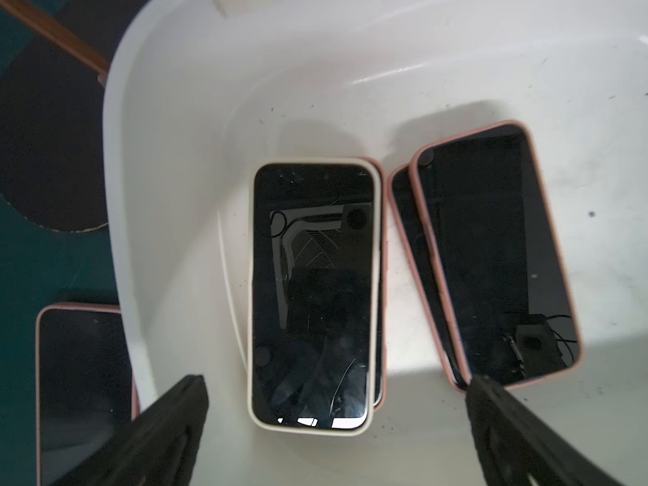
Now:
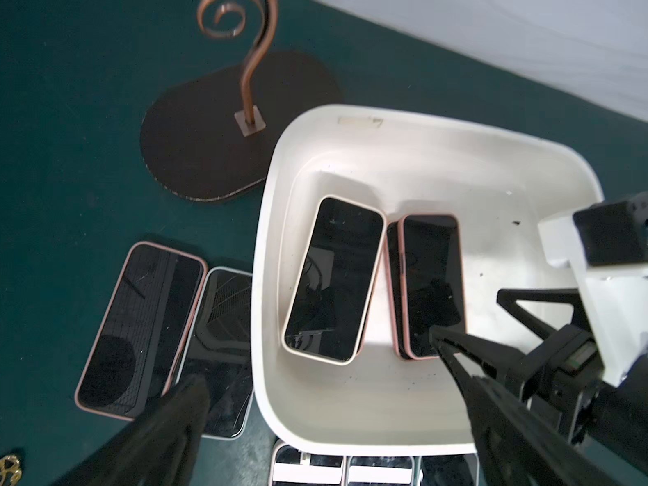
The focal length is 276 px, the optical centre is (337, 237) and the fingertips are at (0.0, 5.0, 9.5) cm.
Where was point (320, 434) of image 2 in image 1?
out of view
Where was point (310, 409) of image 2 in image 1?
out of view
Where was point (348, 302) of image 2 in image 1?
[341, 335]
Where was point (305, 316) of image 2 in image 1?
[277, 369]
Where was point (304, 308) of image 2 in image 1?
[274, 357]
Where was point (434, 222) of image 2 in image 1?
[475, 137]
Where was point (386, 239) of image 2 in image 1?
[387, 205]
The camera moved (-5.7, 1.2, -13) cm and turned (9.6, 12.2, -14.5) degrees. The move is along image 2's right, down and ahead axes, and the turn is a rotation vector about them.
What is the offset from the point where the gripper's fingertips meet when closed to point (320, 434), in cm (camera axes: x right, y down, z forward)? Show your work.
In image 1: out of view, so can't triangulate
Depth ~ 22.6 cm
Right of the camera ~ -1.4 cm
Down from the camera ~ 15.1 cm
Offset = (right, down, depth) - fingertips = (-1.4, 15.1, 22.6) - (0.0, 5.0, 9.5) = (-1.4, 10.1, 13.1) cm
Between the fingers? no
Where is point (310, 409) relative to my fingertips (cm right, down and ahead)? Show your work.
In image 1: out of view, so can't triangulate
Depth ~ 25.8 cm
Right of the camera ~ -2.5 cm
Down from the camera ~ 15.1 cm
Offset = (right, down, depth) - fingertips = (-2.5, 15.1, 25.8) - (0.0, 5.0, 9.5) = (-2.5, 10.1, 16.3) cm
Between the fingers? no
